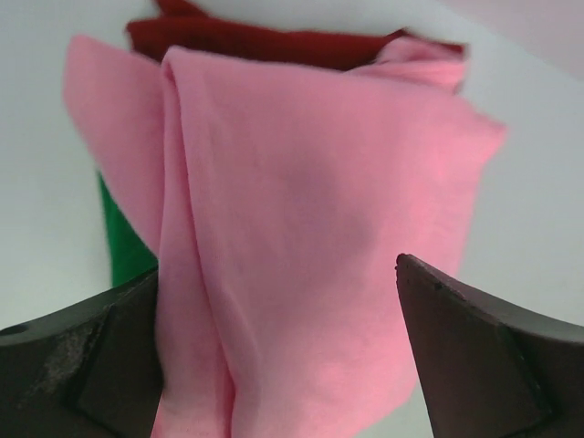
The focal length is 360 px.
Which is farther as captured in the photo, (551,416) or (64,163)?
(64,163)

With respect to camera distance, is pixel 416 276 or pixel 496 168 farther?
pixel 496 168

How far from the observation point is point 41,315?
0.254 m

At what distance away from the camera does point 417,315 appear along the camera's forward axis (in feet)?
0.410

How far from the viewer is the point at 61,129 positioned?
0.797 feet

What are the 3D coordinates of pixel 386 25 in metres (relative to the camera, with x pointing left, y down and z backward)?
(-0.072, -0.155, -0.278)

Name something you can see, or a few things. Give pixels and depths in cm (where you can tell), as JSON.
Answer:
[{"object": "pink t-shirt", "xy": [301, 210]}, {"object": "green t-shirt", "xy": [123, 241]}, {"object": "red t-shirt", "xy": [275, 41], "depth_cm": 23.6}]

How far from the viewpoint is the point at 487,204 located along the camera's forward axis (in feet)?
1.041

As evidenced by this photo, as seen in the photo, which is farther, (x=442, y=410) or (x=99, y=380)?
(x=442, y=410)

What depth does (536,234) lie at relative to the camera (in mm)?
331

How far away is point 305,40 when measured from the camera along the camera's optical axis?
0.242m

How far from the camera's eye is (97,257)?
0.843ft

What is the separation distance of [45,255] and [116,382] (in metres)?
0.208

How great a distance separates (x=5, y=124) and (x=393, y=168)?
255mm

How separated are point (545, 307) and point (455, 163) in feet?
0.732

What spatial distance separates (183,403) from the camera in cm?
12.3

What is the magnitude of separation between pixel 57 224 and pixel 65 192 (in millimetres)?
23

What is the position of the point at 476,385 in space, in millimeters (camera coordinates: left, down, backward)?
(-44, 39, -85)
